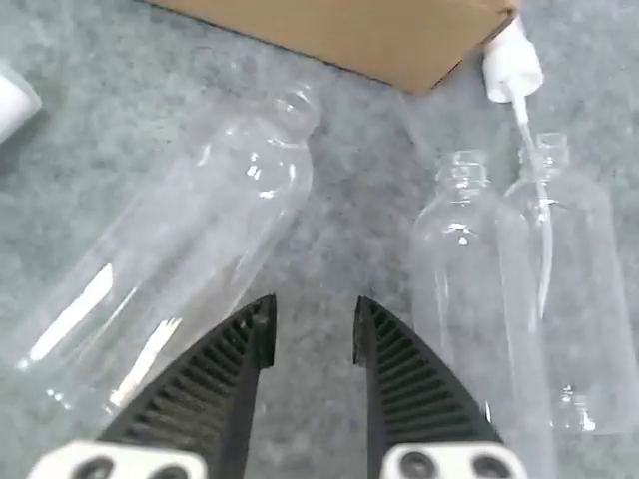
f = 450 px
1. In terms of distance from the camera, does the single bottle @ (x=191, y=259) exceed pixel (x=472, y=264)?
no
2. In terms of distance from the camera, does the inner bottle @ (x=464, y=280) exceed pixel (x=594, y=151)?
no
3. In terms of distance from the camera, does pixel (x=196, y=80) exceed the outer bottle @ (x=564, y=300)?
no
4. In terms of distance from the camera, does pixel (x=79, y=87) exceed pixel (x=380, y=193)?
no
